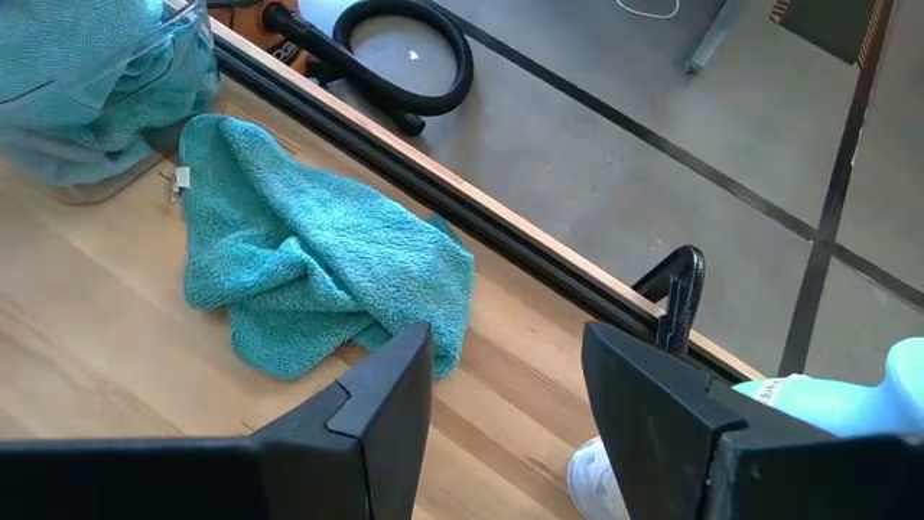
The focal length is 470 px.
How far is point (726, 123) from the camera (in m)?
1.90
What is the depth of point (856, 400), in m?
0.14
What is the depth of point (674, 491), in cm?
6.9
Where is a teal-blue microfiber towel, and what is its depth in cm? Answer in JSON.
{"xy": [325, 267], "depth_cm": 32.5}
